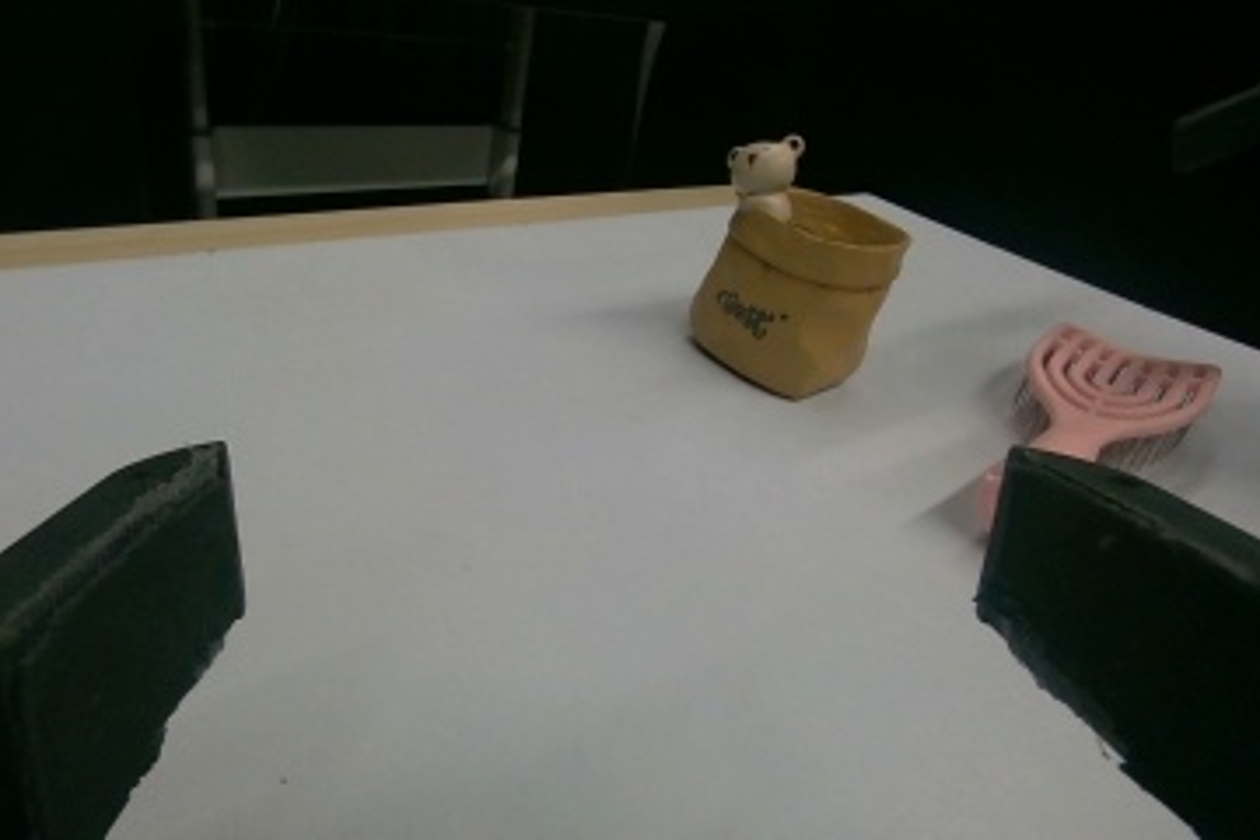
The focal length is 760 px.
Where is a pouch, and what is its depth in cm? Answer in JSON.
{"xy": [796, 295], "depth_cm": 33.1}
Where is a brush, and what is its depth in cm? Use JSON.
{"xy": [1114, 393], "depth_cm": 34.7}
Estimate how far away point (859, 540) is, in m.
0.28
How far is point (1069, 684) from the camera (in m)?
0.08
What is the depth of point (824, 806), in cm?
18.6
